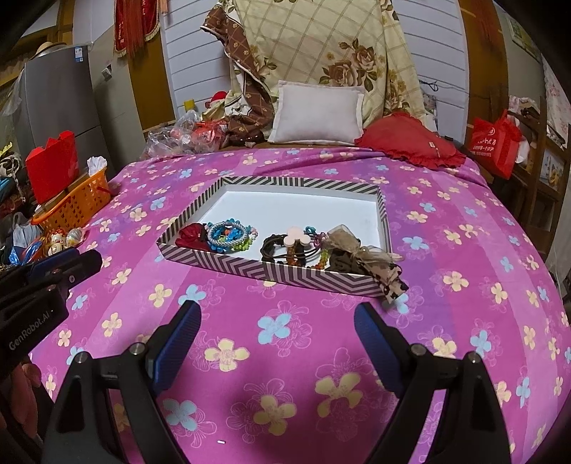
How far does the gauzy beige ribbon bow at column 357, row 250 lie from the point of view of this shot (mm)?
It's 233 mm away.
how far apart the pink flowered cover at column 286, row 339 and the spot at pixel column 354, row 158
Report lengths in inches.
Somewhere around 21.2 in.
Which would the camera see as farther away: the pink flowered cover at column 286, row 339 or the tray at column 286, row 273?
My answer is the tray.
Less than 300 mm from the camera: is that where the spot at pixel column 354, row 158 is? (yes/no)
no
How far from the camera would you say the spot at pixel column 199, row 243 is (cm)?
Close to 29.3 cm.
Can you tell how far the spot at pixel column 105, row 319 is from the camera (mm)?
Depth: 235 mm.
